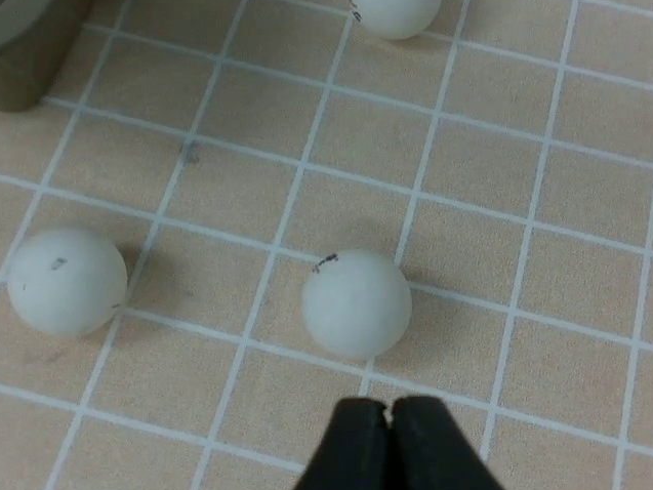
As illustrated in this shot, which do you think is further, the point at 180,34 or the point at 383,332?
the point at 180,34

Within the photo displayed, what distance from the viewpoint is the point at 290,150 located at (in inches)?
15.08

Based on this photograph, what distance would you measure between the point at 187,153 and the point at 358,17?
9.3 cm

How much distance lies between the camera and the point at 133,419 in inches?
13.26

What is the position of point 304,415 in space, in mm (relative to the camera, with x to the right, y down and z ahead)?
(-8, 62, 339)

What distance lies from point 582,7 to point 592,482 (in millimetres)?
212

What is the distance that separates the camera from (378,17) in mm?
386

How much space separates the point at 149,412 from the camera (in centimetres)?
33.8

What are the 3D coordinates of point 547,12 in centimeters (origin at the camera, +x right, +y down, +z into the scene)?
(10.0, -10.5, 41.5)

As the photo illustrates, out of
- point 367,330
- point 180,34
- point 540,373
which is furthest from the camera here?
point 180,34

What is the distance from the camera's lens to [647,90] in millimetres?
399

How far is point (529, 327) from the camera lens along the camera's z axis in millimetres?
355

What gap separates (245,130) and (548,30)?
5.66 inches

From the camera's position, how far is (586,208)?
0.38m

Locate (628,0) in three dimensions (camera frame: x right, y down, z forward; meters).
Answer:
(0.138, -0.112, 0.419)

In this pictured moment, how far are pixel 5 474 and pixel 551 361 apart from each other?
20.0cm

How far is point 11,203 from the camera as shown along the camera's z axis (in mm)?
369

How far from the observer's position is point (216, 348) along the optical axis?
34.8cm

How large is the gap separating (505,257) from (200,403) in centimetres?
13.0

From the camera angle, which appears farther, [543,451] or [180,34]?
[180,34]

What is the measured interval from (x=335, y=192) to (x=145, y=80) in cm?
9.6

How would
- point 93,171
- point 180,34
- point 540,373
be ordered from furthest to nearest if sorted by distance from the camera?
point 180,34 > point 93,171 > point 540,373

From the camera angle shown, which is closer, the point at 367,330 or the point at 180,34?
the point at 367,330
